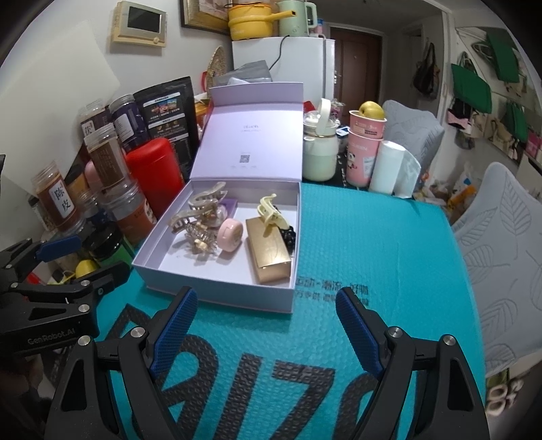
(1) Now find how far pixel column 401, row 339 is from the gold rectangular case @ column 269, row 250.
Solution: roughly 21.7cm
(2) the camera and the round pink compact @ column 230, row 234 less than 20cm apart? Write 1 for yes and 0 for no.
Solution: 0
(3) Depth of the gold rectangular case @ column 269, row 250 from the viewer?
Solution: roughly 27.1cm
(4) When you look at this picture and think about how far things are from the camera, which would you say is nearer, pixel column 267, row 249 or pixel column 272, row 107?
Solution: pixel column 267, row 249
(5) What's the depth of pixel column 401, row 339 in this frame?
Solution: roughly 6.0cm
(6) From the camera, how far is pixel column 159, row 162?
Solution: roughly 32.7cm
